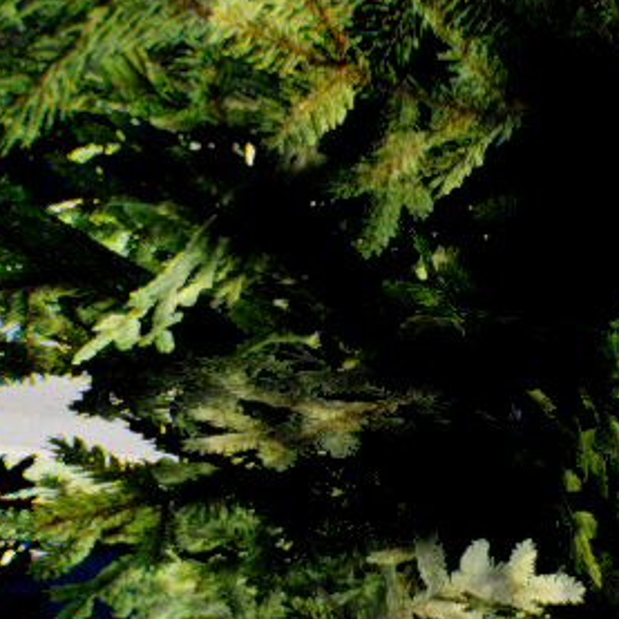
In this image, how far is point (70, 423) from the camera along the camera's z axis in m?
13.8

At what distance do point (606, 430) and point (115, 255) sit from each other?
1.33 meters

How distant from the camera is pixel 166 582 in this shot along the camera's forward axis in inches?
110

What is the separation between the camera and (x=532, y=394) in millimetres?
1426

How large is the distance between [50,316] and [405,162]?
3.22ft

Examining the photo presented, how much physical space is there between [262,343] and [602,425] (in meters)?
0.91

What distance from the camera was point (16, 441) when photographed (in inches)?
527

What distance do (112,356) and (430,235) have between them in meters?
1.05

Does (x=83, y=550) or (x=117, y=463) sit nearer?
(x=117, y=463)

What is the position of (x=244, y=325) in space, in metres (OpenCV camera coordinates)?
(-0.14, 0.05, 1.85)

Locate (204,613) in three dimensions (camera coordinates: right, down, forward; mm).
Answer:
(-434, 1320, 3120)

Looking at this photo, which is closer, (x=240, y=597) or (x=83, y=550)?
(x=240, y=597)

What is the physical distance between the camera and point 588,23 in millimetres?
1170

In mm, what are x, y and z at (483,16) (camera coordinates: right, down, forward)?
(287, -462, 1172)

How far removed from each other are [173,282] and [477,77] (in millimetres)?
654

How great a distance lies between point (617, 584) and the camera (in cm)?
189

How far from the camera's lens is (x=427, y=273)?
4.70 ft

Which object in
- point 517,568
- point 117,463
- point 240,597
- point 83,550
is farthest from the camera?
point 83,550

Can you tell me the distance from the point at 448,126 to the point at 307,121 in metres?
0.28

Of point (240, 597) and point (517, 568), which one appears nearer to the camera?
point (517, 568)

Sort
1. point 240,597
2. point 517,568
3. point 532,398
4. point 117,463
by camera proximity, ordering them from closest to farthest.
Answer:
1. point 532,398
2. point 517,568
3. point 117,463
4. point 240,597

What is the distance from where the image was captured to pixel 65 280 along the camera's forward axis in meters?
1.89

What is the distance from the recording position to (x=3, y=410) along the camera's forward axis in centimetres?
1500
